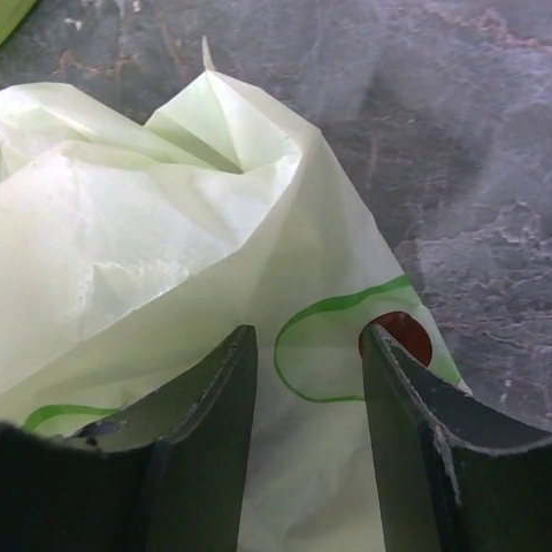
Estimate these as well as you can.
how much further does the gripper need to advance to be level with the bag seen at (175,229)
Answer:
About 16 mm.
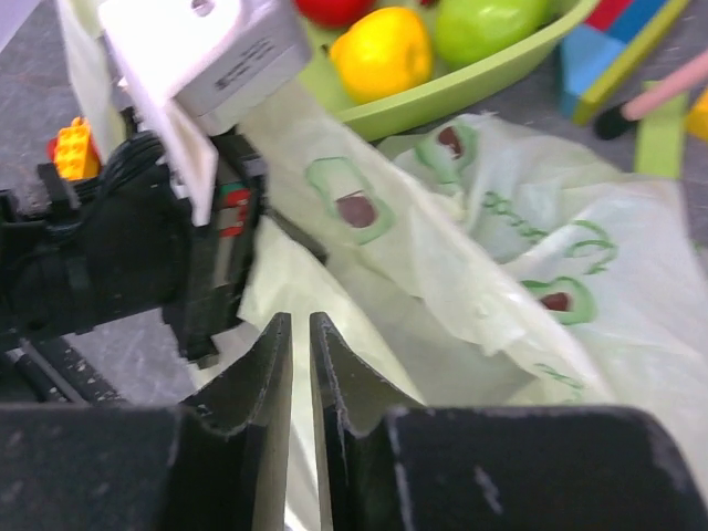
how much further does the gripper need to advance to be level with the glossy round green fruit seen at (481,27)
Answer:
About 239 mm.
